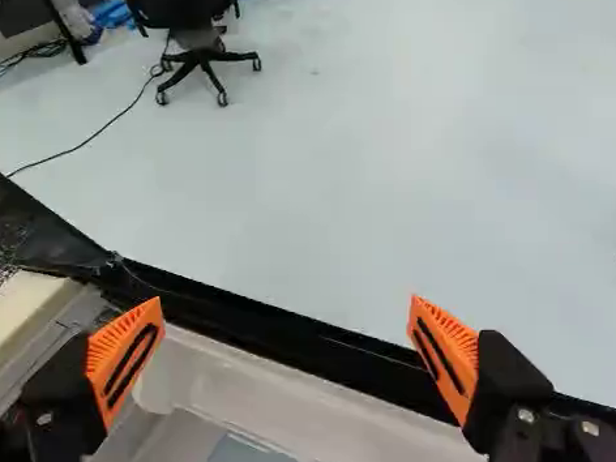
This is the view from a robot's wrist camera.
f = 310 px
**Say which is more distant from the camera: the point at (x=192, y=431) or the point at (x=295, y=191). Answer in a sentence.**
Of the point at (x=192, y=431) and the point at (x=295, y=191), the one sitting further away is the point at (x=295, y=191).

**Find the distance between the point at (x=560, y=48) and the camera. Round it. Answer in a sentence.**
The camera's distance to the point at (x=560, y=48) comes out to 6 feet.

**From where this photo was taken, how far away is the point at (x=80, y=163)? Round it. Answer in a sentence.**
The camera's distance to the point at (x=80, y=163) comes out to 5 feet.

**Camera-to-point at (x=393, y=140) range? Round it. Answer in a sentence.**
The point at (x=393, y=140) has a depth from the camera of 5 feet.

